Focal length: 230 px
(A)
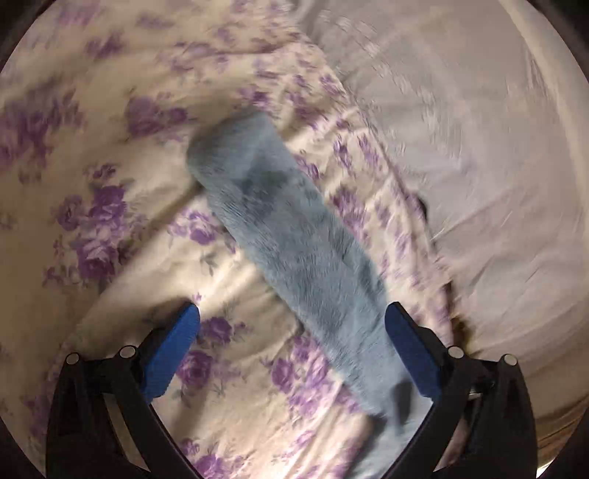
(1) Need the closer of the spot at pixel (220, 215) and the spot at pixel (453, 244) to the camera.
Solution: The spot at pixel (220, 215)
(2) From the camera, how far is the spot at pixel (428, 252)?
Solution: 44.2 cm
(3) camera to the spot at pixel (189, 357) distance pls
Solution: 9.0 cm
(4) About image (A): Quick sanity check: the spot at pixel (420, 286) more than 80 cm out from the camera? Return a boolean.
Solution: False
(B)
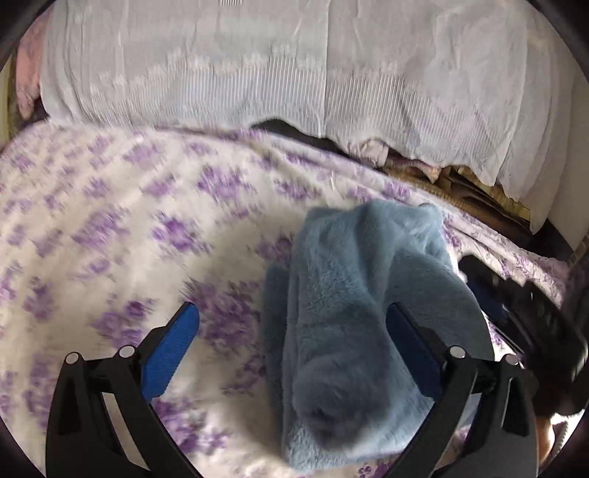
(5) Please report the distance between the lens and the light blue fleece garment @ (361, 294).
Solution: 13.0 cm
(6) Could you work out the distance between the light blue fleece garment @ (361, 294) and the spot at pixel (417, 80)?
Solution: 47.7 cm
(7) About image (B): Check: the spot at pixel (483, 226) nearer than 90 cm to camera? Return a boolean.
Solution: True
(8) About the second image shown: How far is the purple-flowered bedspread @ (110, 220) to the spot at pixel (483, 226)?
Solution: 66.3 cm
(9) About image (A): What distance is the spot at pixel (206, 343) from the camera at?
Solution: 9.9 cm
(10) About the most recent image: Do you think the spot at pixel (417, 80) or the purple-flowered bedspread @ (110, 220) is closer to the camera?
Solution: The purple-flowered bedspread @ (110, 220)
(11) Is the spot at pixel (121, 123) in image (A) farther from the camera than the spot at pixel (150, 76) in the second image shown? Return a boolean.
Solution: False
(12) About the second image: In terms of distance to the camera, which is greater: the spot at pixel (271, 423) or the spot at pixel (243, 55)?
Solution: The spot at pixel (243, 55)
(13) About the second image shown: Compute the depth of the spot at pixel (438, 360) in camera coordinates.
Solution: 6.3 cm
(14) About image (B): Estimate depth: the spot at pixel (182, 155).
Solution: 29.1 cm
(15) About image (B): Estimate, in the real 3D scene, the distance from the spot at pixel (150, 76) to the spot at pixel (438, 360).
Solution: 64.0 cm
